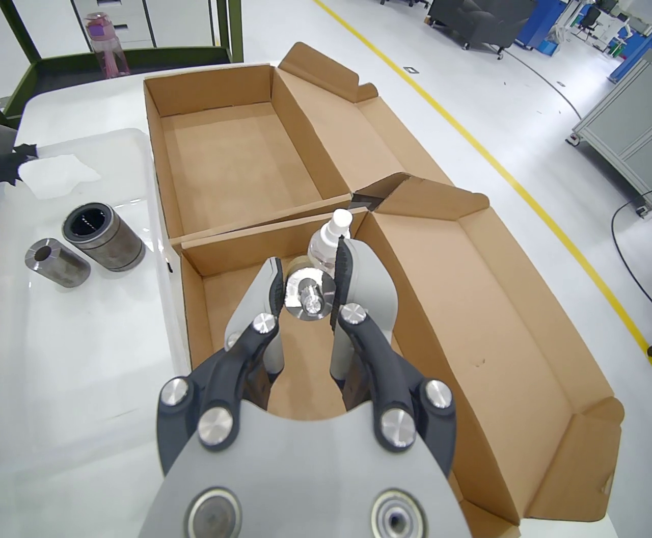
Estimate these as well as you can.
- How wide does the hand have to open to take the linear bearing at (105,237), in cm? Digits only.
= 5.3
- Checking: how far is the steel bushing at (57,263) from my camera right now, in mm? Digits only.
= 242
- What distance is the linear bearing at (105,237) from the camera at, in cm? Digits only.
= 24.0
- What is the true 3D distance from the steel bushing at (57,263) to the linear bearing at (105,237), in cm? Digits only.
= 6.4
